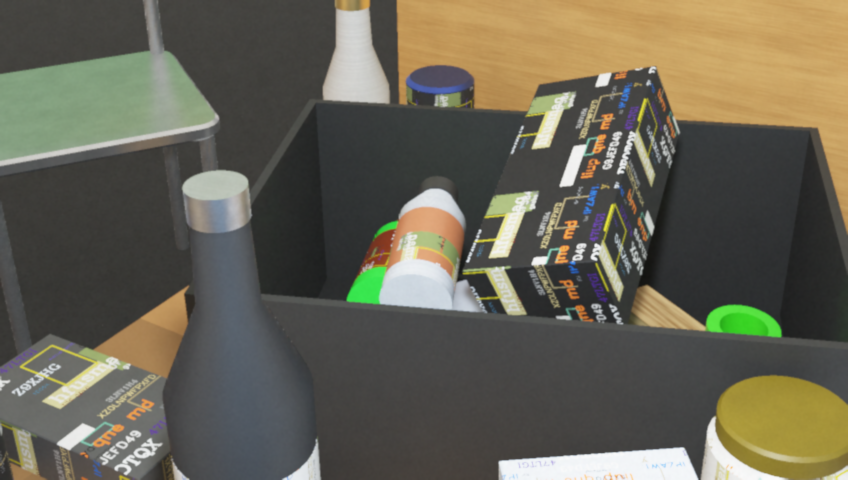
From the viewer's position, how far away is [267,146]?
310.1cm

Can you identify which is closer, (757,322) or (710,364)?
(710,364)

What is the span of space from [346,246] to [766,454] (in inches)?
19.51

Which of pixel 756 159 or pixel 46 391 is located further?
pixel 756 159

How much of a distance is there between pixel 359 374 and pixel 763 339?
23.7 cm

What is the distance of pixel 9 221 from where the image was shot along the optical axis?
9.067 feet

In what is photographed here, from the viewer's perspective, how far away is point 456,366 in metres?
0.703

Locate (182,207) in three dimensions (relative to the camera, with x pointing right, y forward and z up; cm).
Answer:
(-52.8, 259.2, 7.1)

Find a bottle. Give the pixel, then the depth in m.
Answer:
(426, 249), 0.797 m

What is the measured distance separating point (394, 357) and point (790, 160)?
389mm

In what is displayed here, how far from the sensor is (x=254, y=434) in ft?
1.880

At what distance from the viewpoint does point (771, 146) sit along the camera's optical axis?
35.92 inches

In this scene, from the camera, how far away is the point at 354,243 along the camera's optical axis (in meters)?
1.020

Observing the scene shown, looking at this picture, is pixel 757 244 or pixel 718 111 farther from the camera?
pixel 718 111

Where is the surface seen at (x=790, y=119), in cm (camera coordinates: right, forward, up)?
(32.7, 105.9, 10.8)

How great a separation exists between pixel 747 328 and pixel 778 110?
0.329 meters

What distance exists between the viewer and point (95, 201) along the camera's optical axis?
2.845m

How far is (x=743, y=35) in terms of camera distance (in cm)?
104.8
